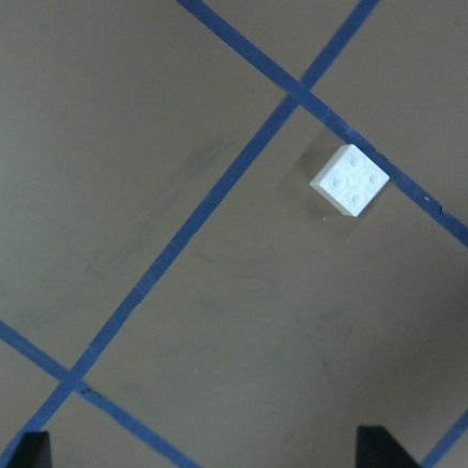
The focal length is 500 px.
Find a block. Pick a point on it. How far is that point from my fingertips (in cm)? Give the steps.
Where the fingertips would meet: at (200, 440), depth ≈ 16.0 cm
Block: at (349, 181), depth ≈ 30.9 cm
Forward = object depth − fingertip depth = 30.9 − 16.0 = 14.9 cm
Right of the fingertips ≈ 10.3 cm
Down from the fingertips ≈ -10.6 cm
Total distance = √(forward² + right² + down²) = √(14.9² + 10.3² + (-10.6)²) = 21.0 cm
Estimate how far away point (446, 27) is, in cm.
31.8
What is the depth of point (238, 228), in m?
0.33
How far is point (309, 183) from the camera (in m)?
0.33
